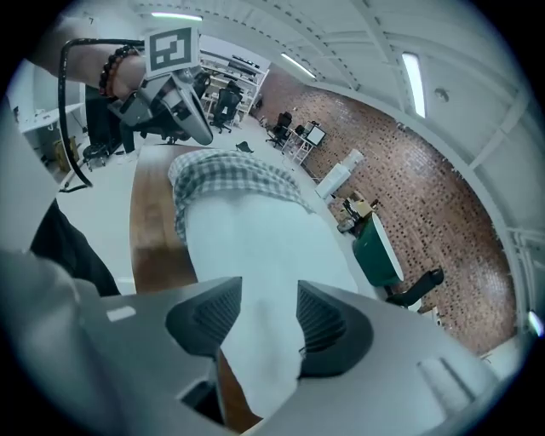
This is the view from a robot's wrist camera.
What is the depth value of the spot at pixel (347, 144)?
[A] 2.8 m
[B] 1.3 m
[A]

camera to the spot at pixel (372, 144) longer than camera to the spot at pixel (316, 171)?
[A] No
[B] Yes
[A]

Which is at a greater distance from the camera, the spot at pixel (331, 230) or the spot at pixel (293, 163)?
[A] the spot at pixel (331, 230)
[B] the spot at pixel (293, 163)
[B]

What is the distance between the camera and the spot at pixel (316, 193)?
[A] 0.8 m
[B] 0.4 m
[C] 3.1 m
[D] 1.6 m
[C]

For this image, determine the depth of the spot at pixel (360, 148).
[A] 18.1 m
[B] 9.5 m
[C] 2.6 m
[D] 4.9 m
[C]

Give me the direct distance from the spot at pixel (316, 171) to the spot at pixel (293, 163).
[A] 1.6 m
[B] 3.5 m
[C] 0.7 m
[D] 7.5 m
[C]

